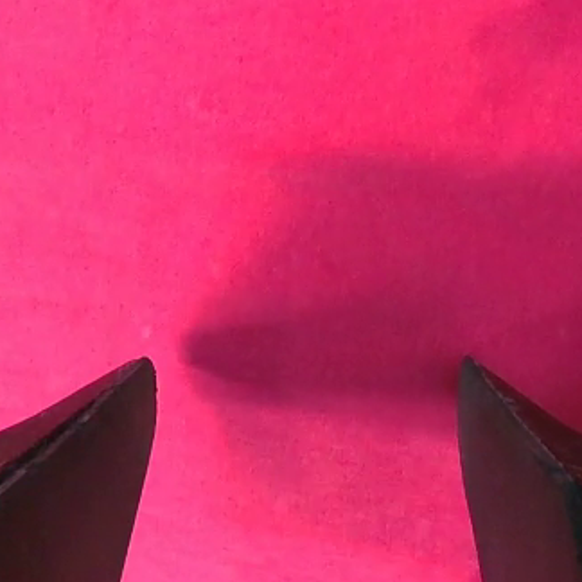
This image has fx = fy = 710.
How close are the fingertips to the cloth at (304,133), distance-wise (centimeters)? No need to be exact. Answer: 5
